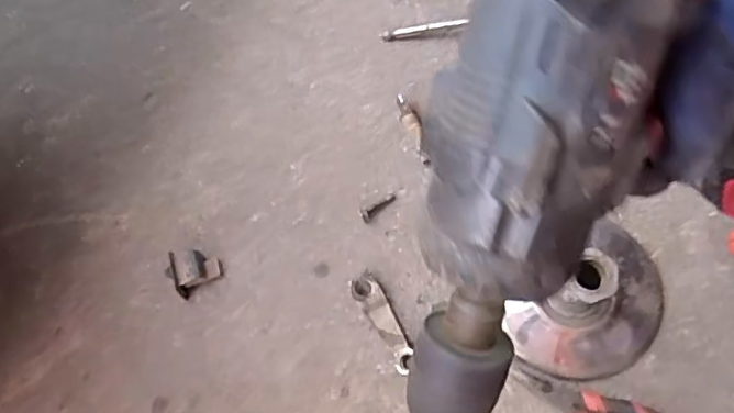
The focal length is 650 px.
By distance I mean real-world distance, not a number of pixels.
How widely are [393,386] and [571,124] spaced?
1.254ft

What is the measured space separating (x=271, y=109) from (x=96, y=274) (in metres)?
0.218

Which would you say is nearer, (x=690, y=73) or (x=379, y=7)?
(x=690, y=73)

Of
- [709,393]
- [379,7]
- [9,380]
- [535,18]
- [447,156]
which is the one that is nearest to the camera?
[535,18]

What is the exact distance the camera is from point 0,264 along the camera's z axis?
58.8 centimetres

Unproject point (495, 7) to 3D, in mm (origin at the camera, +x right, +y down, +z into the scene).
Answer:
(38, -59, 193)

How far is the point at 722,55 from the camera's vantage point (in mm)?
203

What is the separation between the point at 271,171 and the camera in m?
0.599

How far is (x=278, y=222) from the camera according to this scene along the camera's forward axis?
583 mm

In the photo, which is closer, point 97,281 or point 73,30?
point 97,281

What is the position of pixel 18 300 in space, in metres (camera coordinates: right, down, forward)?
(-0.309, 0.083, 0.578)

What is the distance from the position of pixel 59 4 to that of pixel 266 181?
0.295 meters

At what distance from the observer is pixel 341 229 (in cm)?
57.4

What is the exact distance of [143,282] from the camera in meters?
0.576

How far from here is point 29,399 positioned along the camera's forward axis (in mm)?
552

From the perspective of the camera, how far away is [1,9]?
0.659 m

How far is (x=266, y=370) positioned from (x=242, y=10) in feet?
1.154

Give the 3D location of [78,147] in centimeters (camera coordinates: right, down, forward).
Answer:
(-27.4, -5.6, 62.1)

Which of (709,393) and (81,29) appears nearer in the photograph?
(709,393)

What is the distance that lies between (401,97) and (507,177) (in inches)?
15.90

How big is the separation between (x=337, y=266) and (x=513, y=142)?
38.4cm

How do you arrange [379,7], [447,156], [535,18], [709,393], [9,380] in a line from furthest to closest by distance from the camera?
1. [379,7]
2. [9,380]
3. [709,393]
4. [447,156]
5. [535,18]

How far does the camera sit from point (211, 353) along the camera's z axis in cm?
55.1
